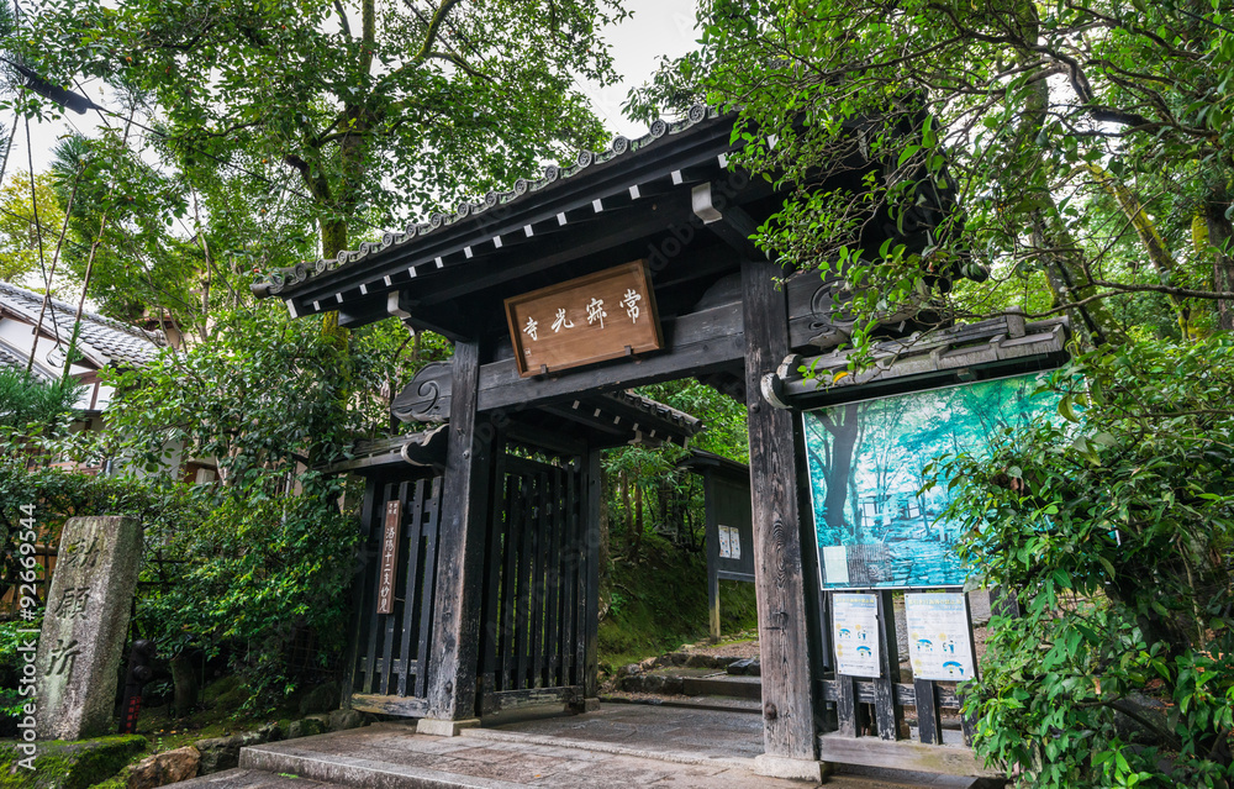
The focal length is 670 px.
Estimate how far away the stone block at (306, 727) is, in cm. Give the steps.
Edges: (288, 729), (326, 723)
True span ≈ 37.9 cm
Span in pixels = √((326 - 288)² + (729 - 723)²) = 38 px
Distance from the camera = focal length · true span / span in pixels = 670 · 37.9 / 38 = 668.2 cm
